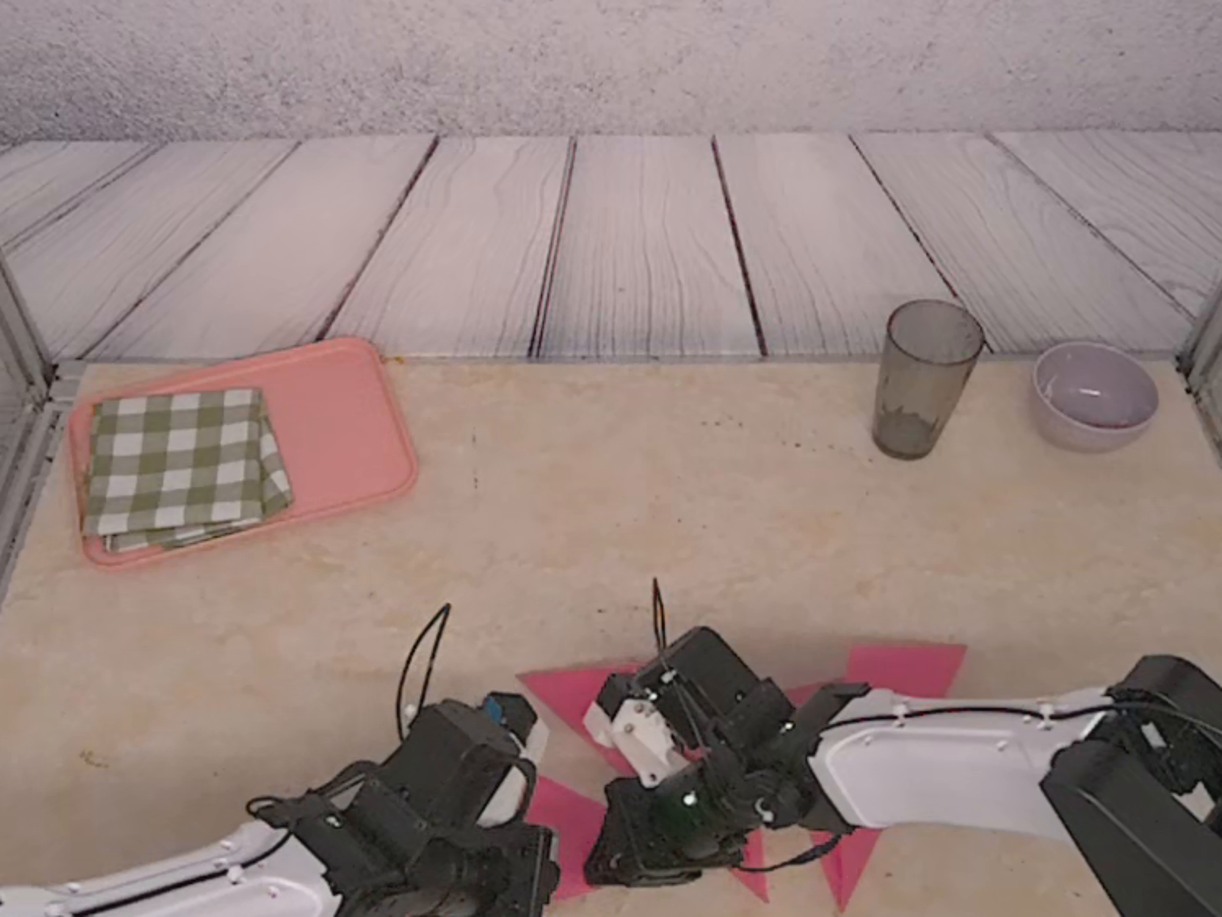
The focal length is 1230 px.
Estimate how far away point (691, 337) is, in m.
1.263
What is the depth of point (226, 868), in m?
0.581
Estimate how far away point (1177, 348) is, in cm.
126.0
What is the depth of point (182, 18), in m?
0.997
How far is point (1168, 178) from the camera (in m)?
1.119
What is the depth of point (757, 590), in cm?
107.1
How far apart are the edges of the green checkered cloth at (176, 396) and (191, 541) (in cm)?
16.7
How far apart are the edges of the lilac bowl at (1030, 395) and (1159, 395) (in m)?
0.118
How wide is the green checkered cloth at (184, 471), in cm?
18.2
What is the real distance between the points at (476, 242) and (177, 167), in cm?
27.8
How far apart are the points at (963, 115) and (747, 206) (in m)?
0.201
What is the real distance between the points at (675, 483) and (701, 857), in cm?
41.2
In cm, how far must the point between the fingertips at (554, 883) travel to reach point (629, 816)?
9.6
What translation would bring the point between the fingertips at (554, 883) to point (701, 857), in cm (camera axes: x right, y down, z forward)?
9.7, -3.6, -5.4
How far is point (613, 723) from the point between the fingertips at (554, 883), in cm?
11.8
